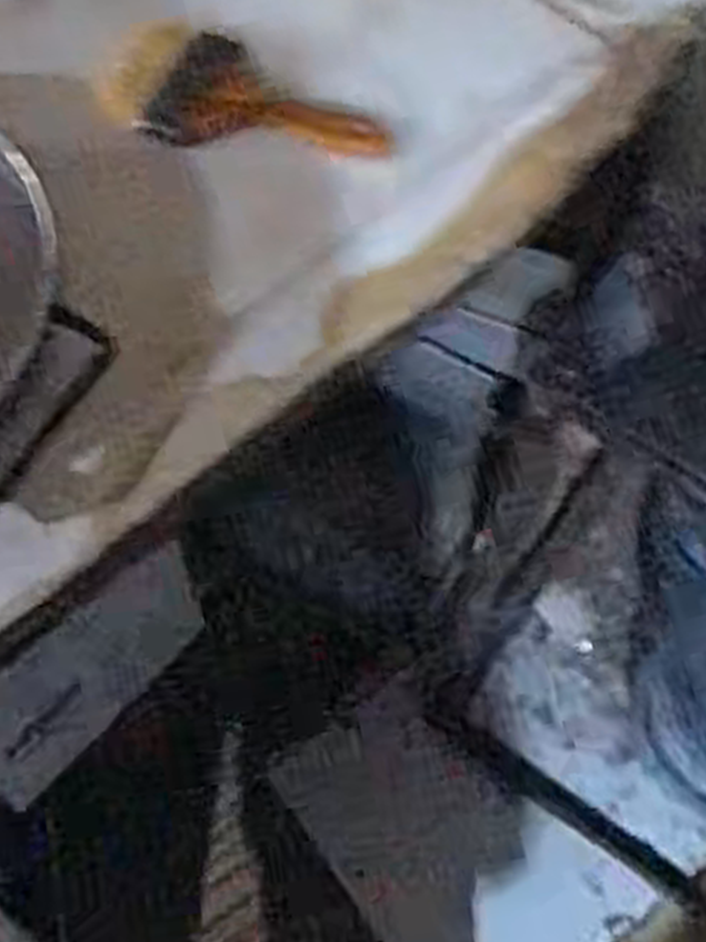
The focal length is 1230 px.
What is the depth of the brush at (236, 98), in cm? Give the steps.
Edge pixels: (103, 72), (394, 147)
True size across the view ≈ 21.0 cm
Apparent size = √((394 - 103)² + (147 - 72)²) = 301 px
Distance = focal length · true size / apparent size = 1230 · 21.0 / 301 = 85.8 cm
